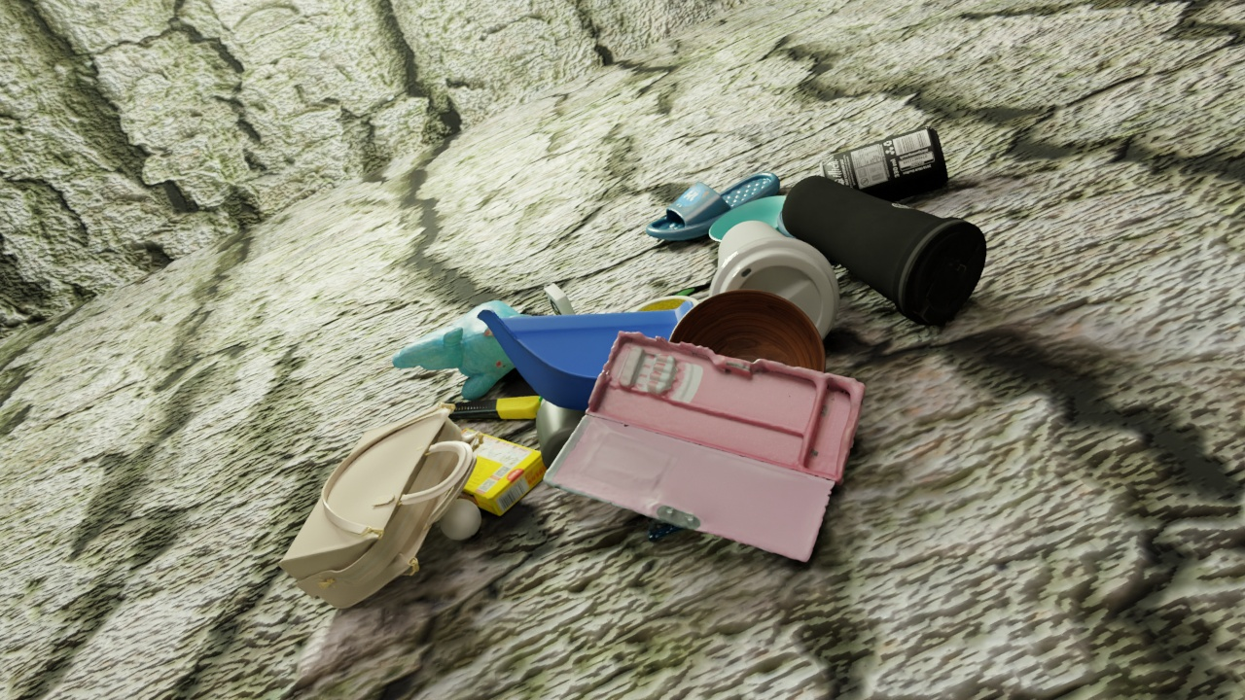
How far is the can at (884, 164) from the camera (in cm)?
114.2
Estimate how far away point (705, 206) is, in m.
1.287
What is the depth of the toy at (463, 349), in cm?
112.9
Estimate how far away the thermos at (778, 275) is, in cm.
98.1
